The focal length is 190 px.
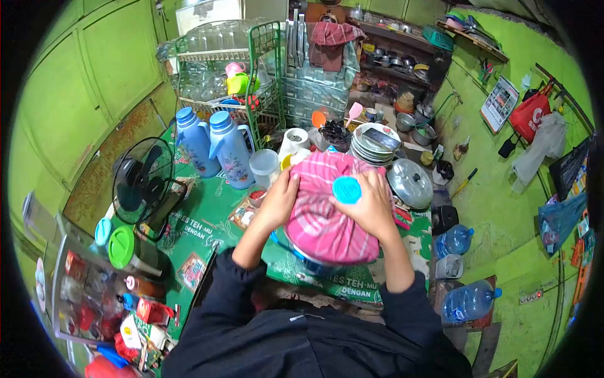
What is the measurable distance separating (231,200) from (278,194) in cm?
54.6

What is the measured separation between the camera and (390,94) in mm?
2766

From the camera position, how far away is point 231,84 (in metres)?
0.658

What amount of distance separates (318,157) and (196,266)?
0.628 metres

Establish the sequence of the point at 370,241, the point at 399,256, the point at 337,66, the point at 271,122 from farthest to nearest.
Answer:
the point at 271,122 > the point at 337,66 > the point at 370,241 > the point at 399,256

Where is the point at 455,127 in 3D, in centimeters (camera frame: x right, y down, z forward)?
(178.0, -67.9, 172.7)

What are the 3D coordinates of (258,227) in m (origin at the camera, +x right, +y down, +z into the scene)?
(-0.087, 0.078, 0.338)

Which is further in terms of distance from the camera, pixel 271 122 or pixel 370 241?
pixel 271 122

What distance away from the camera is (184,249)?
2.169ft

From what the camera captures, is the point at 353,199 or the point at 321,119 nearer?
the point at 353,199

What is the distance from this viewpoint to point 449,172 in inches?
68.79

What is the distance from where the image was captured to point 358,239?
353mm

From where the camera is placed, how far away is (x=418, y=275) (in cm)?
32.6

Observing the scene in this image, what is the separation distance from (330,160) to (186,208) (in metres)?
0.724

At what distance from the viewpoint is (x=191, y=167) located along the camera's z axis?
921 mm

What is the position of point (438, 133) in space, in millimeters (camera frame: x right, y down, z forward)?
(1802, -691, 2123)

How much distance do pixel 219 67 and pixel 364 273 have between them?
1.221m

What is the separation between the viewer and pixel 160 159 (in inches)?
24.64

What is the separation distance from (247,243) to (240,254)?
25mm

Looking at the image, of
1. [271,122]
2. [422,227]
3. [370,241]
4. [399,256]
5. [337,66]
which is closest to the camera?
[399,256]

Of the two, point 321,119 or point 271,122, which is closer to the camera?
point 321,119

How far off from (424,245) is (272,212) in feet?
2.407

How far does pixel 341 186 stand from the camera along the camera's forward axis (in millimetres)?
376
